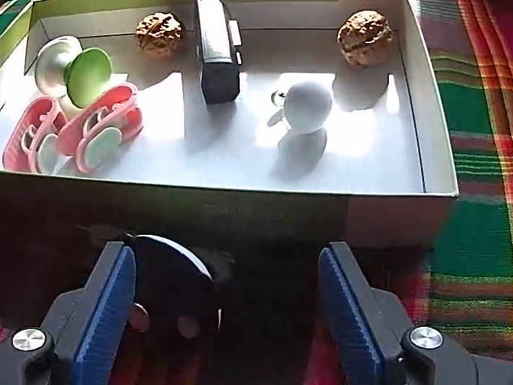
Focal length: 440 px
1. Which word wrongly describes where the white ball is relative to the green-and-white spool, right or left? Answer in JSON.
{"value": "left"}
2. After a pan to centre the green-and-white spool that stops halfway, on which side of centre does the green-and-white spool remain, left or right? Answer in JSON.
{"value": "left"}
